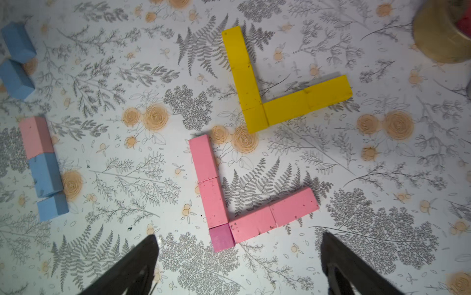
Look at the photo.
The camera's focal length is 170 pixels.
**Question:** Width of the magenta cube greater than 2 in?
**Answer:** No

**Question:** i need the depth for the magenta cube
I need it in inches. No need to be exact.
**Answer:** Estimated at 9 in.

